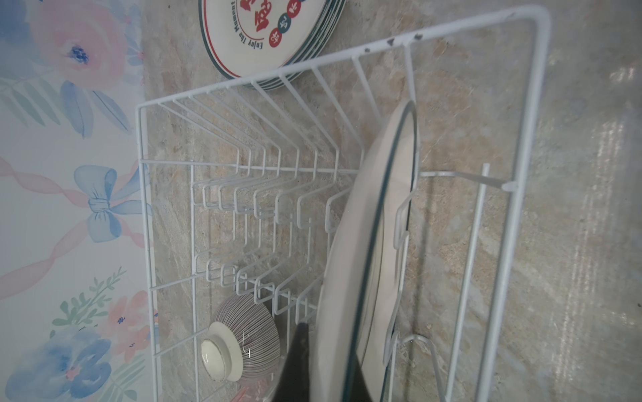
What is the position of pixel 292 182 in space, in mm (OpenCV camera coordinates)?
(-30, -29, 288)

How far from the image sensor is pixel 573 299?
0.166 m

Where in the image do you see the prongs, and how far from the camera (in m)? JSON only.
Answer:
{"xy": [264, 205], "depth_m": 0.317}

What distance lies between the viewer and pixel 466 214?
7.70 inches

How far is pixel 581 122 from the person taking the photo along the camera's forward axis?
0.156m

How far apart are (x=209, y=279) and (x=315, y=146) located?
0.275m

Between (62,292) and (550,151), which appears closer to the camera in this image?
(550,151)

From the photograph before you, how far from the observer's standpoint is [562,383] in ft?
0.569

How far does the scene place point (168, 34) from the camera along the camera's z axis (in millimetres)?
394

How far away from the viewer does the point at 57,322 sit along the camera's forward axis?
1.353 feet

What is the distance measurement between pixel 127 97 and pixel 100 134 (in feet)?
0.295

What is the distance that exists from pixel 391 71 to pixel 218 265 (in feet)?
1.188

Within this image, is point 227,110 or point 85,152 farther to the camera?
point 85,152

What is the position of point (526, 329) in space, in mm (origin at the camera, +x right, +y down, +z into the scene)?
(170, 93, 182)

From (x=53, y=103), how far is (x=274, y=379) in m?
0.558

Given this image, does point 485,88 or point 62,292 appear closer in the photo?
point 485,88

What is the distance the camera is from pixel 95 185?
1.439 ft

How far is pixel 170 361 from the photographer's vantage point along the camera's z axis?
512mm
